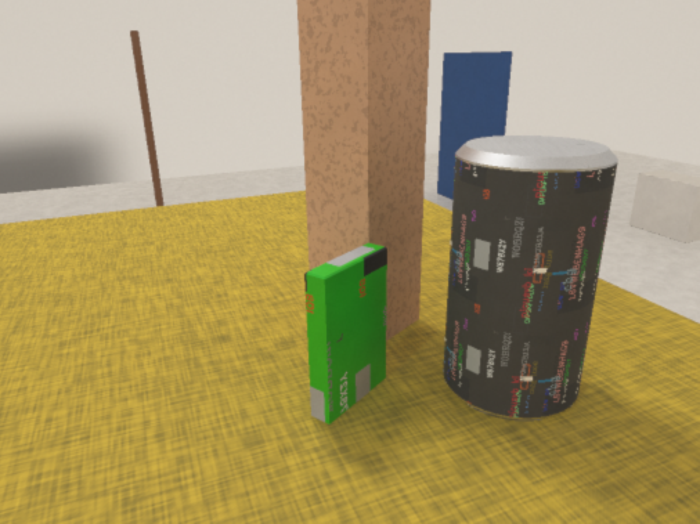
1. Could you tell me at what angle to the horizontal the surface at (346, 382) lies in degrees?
About 90°
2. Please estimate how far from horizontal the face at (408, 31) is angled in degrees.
About 90°
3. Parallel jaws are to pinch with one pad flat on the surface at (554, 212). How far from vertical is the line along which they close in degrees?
About 90°
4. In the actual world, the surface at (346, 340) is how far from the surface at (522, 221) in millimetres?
About 92 mm
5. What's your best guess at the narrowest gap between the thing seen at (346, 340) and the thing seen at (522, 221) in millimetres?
About 30 mm
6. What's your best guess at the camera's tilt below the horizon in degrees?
About 21°
